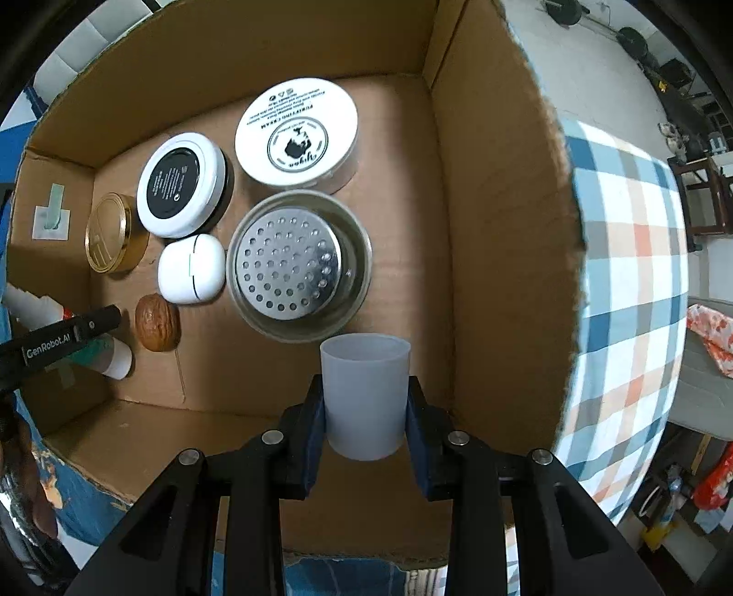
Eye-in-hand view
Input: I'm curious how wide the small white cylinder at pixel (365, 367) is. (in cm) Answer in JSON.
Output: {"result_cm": 3.0}
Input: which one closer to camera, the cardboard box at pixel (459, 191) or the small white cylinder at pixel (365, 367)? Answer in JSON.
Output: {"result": "small white cylinder"}
